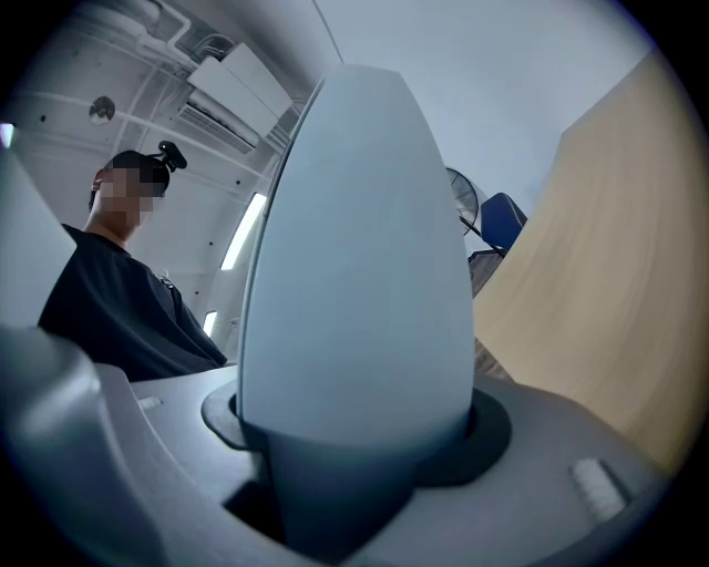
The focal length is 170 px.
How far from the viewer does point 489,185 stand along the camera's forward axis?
3.661ft

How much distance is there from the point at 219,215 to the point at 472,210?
3978mm

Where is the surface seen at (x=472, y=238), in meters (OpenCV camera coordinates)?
(2.253, -0.766, 2.721)

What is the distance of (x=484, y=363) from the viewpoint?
117.8cm

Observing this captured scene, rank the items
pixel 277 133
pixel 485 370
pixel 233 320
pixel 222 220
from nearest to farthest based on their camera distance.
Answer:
1. pixel 485 370
2. pixel 277 133
3. pixel 222 220
4. pixel 233 320

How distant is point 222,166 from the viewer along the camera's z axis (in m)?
1.943

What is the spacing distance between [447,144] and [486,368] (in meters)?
1.962

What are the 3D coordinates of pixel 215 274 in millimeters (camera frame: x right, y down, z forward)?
(-3080, -113, 3127)

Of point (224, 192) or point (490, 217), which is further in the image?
point (224, 192)

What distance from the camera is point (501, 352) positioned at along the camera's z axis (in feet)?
0.978

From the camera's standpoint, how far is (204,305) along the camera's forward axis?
3248 millimetres

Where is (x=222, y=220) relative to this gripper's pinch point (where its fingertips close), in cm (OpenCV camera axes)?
(-248.4, -116.2, 250.5)

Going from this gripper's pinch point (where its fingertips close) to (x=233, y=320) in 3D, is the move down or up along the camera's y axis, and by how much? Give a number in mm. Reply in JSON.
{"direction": "down", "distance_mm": 1117}

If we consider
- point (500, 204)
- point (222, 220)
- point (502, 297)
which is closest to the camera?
point (502, 297)

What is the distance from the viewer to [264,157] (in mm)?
2257

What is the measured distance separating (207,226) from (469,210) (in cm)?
411.7

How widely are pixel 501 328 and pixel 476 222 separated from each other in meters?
1.933

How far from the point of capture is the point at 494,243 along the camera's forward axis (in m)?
1.021

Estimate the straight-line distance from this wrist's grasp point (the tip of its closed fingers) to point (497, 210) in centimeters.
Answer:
126.0

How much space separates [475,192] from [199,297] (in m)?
5.205

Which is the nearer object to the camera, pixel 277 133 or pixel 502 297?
pixel 502 297

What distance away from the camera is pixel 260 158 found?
2224 mm

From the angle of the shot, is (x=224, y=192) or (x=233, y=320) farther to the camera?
(x=233, y=320)

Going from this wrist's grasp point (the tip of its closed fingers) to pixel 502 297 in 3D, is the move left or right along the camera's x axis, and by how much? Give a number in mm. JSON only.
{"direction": "right", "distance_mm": 495}

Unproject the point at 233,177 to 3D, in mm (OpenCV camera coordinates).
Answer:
(-2039, -1729, 2226)

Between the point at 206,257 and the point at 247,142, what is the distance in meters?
2.418

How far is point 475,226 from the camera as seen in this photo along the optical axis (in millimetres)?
1760
